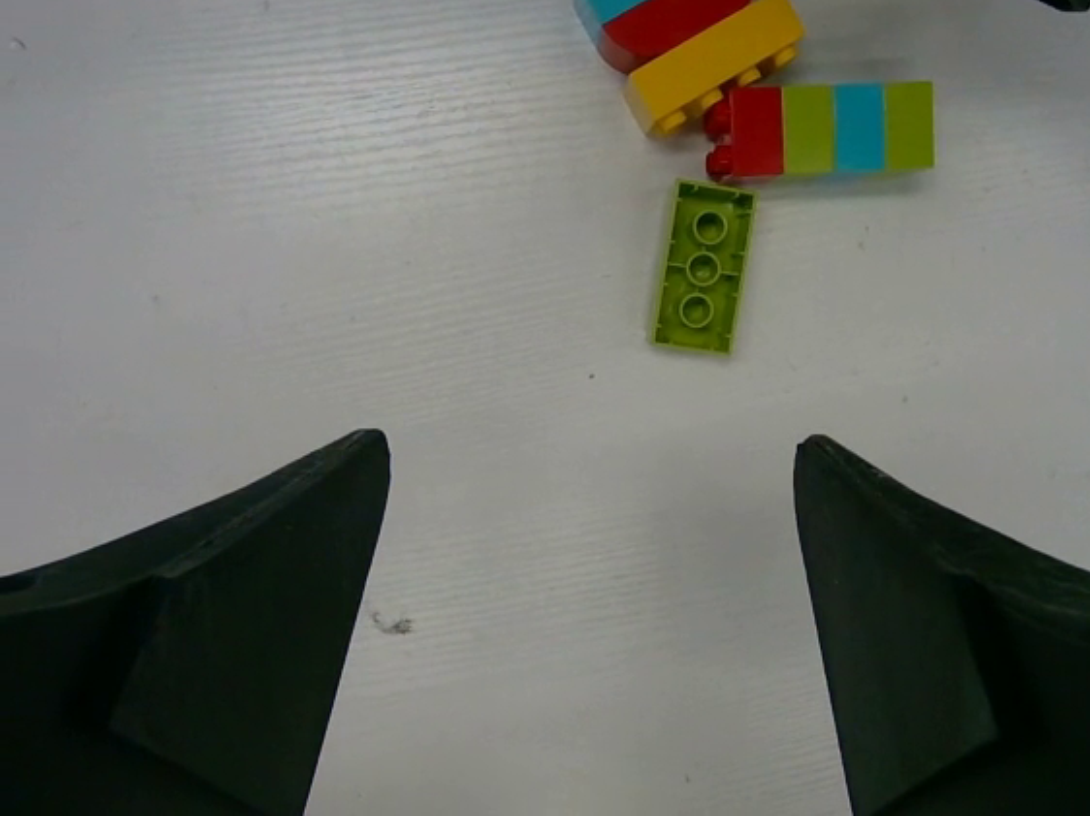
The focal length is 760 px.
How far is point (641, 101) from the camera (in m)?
0.272
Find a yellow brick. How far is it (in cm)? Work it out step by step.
Location: (670, 90)
Endpoints: (635, 112), (797, 18)
Size in the image = sqrt((797 - 635)^2 + (112 - 18)^2) = 187 px
Physical size: about 6.6 cm
Depth = focal length * physical size / size in the image = 760 * 6.6 / 187 = 26.8 cm
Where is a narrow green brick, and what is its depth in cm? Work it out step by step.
Location: (906, 99)
Endpoints: (909, 84), (909, 169)
Size in the image = 169 - 84 = 85 px
Physical size: about 3.0 cm
Depth = focal length * physical size / size in the image = 760 * 3.0 / 85 = 26.8 cm
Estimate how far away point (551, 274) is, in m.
0.303
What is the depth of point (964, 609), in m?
0.076
